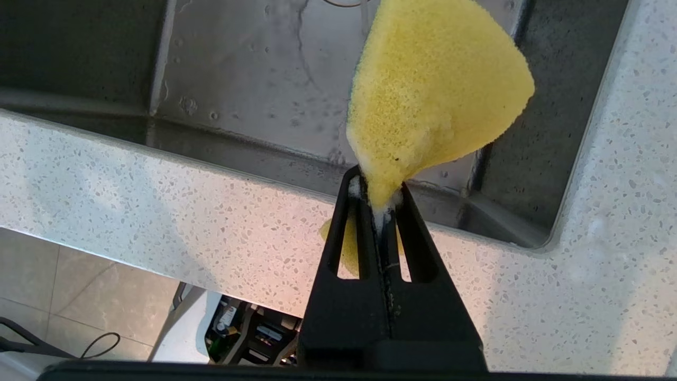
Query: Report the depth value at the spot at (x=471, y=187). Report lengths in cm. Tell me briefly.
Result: The estimated depth of the spot at (x=471, y=187) from the camera is 46.3 cm.
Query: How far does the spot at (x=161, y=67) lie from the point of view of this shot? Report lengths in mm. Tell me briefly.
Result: Measured from the camera, the spot at (x=161, y=67) is 494 mm away.
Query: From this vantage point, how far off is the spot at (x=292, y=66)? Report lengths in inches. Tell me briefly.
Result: The distance between the lens and the spot at (x=292, y=66) is 18.8 in.
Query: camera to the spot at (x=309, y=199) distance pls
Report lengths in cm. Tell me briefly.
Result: The camera is separated from the spot at (x=309, y=199) by 27.2 cm.
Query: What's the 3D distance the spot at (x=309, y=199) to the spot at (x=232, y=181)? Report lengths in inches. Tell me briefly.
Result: The spot at (x=232, y=181) lies at a distance from the spot at (x=309, y=199) of about 2.6 in.
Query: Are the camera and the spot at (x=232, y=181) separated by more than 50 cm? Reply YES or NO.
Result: NO
